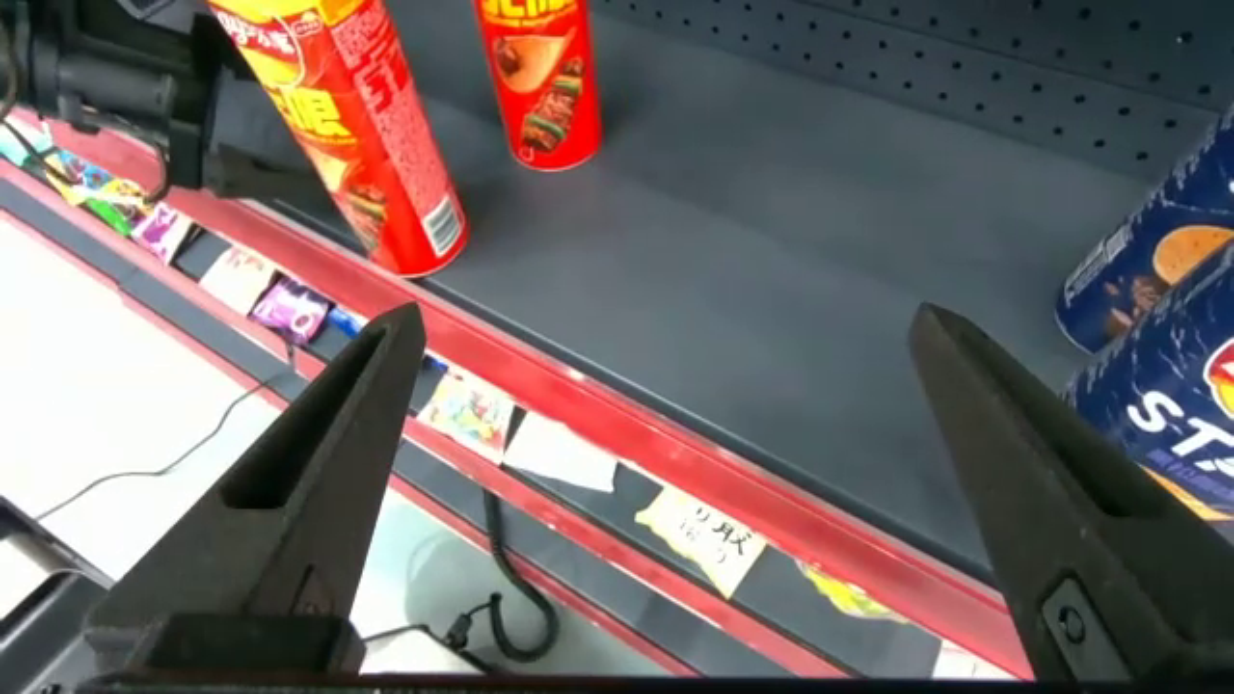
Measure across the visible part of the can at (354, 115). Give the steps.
Physical span ≈ 5.9 cm
Edge pixels: (304, 147), (412, 79)
Apparent span = √((412 − 304)² + (147 − 79)²) = 128 px
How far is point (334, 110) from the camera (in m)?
0.278
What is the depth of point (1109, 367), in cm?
21.6
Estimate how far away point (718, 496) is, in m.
0.339
